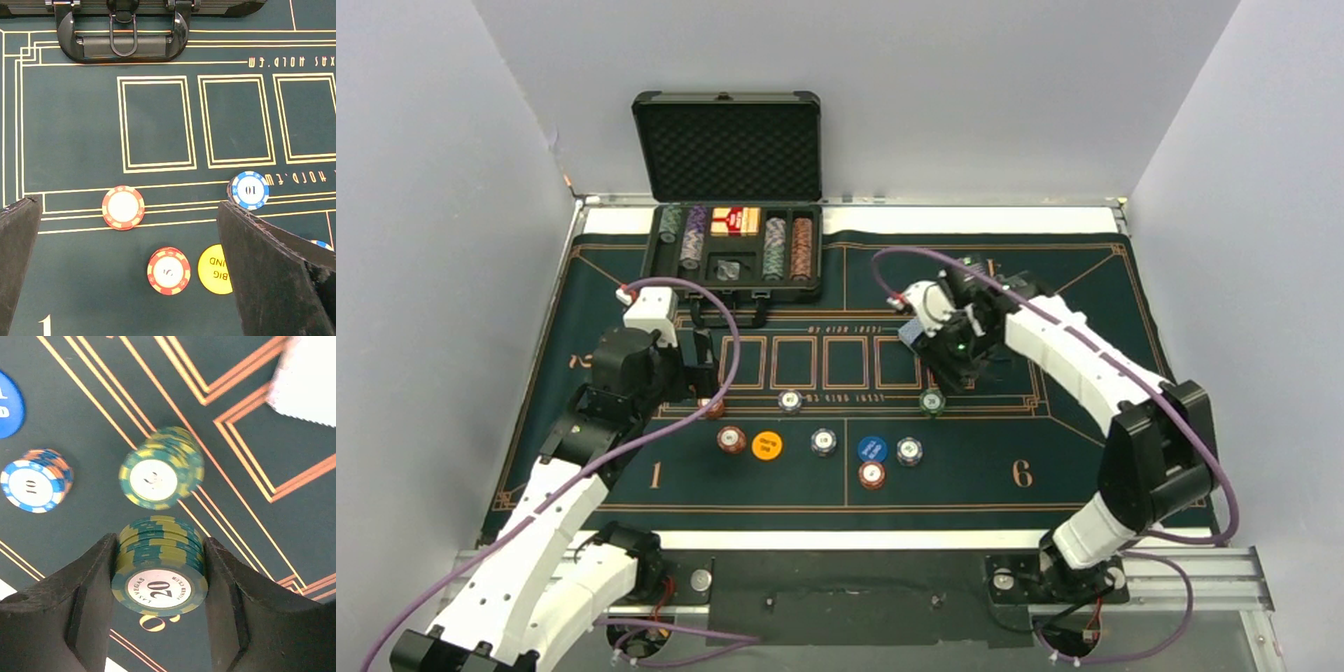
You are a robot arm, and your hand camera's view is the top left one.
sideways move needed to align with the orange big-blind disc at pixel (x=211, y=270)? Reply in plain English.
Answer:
From here, 0.080 m right.
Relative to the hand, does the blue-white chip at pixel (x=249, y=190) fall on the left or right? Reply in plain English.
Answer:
Right, that's it.
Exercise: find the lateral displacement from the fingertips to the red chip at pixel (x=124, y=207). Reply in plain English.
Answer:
It's 0.008 m left.
